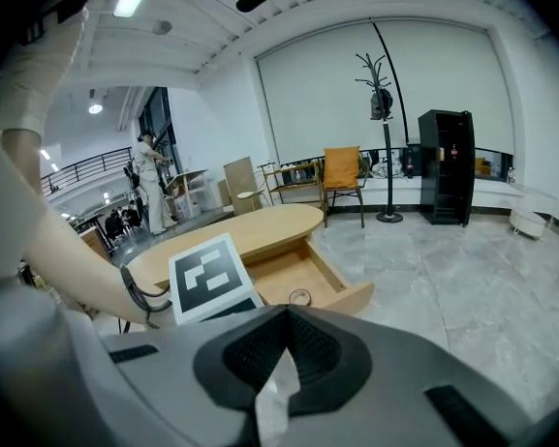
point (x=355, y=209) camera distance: 1.73 m
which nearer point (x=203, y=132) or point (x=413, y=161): point (x=413, y=161)
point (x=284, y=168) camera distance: 1.71 m
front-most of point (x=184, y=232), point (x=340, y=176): point (x=340, y=176)
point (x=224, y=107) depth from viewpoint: 2.00 m
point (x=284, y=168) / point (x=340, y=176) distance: 0.66 m
